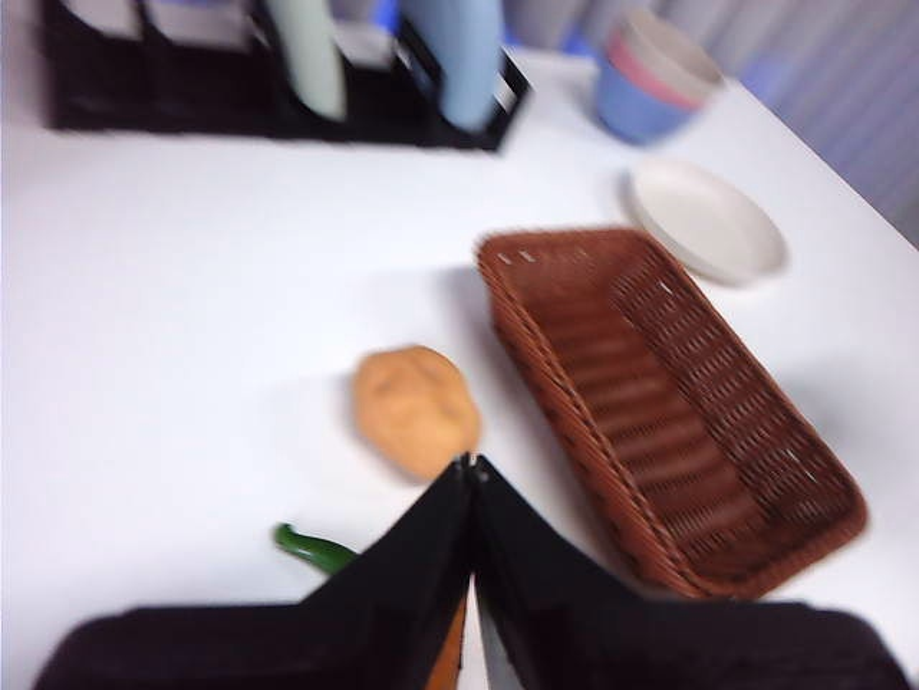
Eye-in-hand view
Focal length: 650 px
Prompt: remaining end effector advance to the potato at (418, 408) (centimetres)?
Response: About 20.8 centimetres.

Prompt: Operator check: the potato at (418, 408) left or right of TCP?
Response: Left.

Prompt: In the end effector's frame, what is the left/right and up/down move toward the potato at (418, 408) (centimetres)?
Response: Left: 2.9 centimetres and down: 8.6 centimetres.

